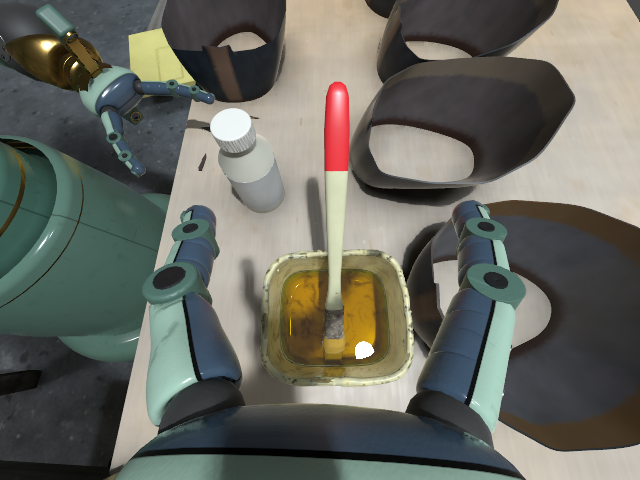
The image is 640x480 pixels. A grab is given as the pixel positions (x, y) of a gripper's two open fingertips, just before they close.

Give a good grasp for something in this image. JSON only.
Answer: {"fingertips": [[210, 169], [279, 140]]}

